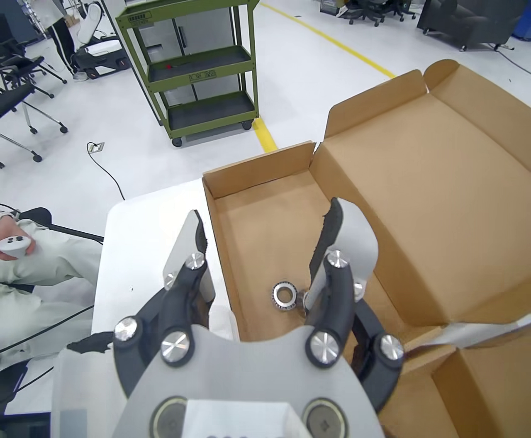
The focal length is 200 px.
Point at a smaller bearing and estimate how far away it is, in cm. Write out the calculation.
Location: (290, 305)
Edges: (284, 281), (284, 310)
Span in pixels = 310 − 281 = 29 px
True span ≈ 3.7 cm
Depth = focal length × true span ÷ span in pixels = 200 × 3.7 ÷ 29 = 25.5 cm
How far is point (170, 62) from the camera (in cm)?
122.3
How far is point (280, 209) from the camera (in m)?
0.35
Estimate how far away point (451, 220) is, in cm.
22.3
